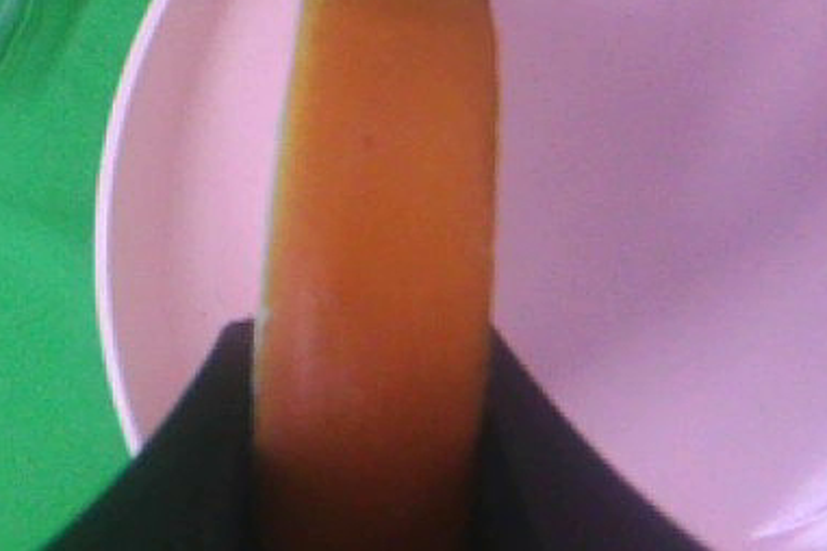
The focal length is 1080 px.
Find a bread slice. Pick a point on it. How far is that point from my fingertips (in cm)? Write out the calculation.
Where the fingertips would meet: at (345, 400), depth ≈ 12.0 cm
Bread slice: at (374, 339), depth ≈ 8.7 cm
Ahead = object depth - fingertip depth = 8.7 - 12.0 = -3.3 cm
Right of the fingertips ≈ 0.2 cm
Down from the fingertips ≈ -1.3 cm
Distance = √(ahead² + right² + down²) = √((-3.3)² + 0.2² + (-1.3)²) = 3.6 cm
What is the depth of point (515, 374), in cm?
10.3
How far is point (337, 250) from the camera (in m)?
0.088
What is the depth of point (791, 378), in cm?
20.5
